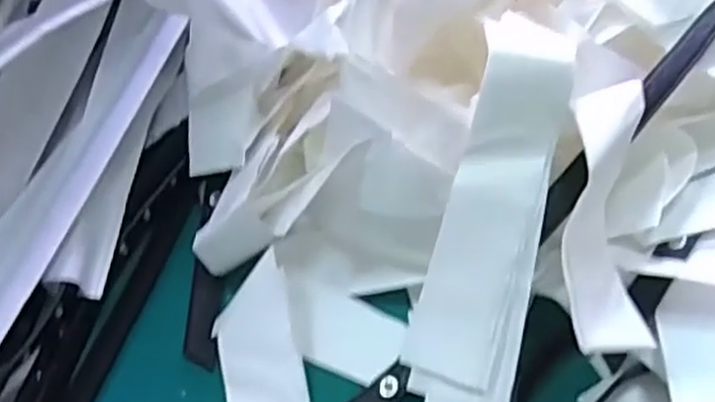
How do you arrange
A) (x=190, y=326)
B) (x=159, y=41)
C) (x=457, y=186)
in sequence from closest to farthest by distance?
(x=457, y=186) → (x=190, y=326) → (x=159, y=41)

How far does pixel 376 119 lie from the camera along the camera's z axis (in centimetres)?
45.3

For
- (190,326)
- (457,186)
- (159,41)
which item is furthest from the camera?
(159,41)

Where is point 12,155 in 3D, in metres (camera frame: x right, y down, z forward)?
(-0.229, -0.030, 0.511)

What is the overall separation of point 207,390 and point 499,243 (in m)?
0.193

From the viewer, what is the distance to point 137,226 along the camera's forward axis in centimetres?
51.5

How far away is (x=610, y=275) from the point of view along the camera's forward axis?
0.412 m

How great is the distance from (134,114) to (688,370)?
379 millimetres

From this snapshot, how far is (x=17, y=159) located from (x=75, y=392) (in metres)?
0.165

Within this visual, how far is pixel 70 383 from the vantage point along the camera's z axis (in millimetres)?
451

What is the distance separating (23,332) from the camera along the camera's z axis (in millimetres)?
445

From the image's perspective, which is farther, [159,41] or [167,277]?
[159,41]

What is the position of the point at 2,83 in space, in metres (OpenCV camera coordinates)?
(-0.240, -0.080, 0.520)

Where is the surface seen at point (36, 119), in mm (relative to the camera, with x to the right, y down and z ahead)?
(-221, -57, 530)

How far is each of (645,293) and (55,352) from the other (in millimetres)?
349

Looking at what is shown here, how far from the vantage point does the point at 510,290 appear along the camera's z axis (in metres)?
0.427

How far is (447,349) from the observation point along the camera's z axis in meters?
0.431

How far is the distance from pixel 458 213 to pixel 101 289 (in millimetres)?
226

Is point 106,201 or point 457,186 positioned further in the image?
point 106,201

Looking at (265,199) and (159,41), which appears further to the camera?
(159,41)

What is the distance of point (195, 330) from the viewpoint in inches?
18.75

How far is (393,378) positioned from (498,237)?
103 millimetres

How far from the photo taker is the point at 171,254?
513 mm
